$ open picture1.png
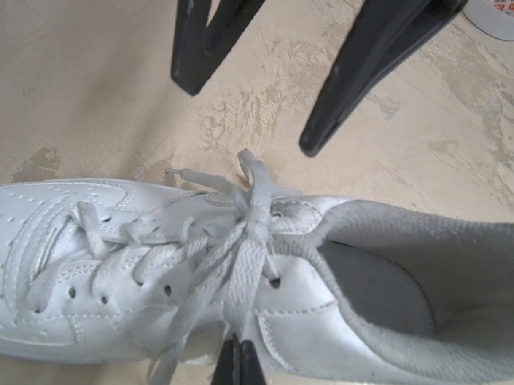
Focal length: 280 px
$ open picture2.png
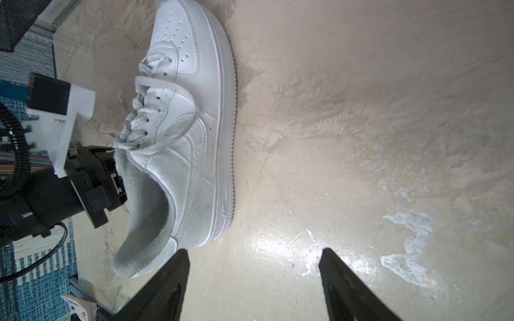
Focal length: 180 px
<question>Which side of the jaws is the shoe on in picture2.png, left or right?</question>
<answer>left</answer>
